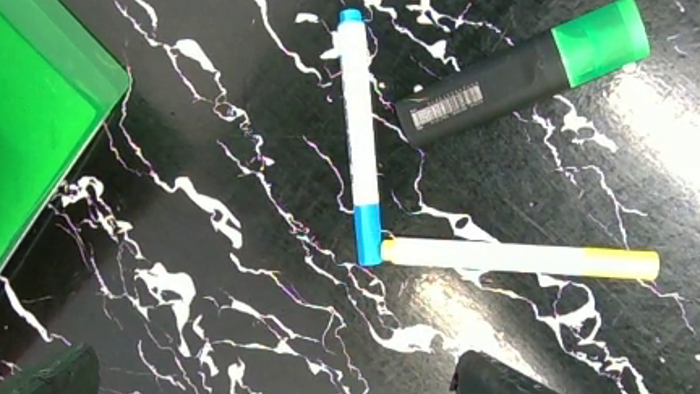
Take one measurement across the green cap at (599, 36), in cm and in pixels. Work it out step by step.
Real span ≈ 2.5 cm
Opposite edges: (590, 13), (613, 69)
Apparent span = √((613 - 590)² + (69 - 13)²) = 61 px
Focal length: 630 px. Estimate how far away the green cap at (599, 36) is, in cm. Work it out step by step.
Distance = focal length × real span / apparent span = 630 × 2.5 / 61 = 25.8 cm
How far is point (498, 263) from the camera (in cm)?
30.2
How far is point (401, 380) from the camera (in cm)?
33.0
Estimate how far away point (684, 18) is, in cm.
26.1
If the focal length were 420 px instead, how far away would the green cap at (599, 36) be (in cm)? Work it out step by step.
Distance = focal length × real span / apparent span = 420 × 2.5 / 61 = 17.2 cm
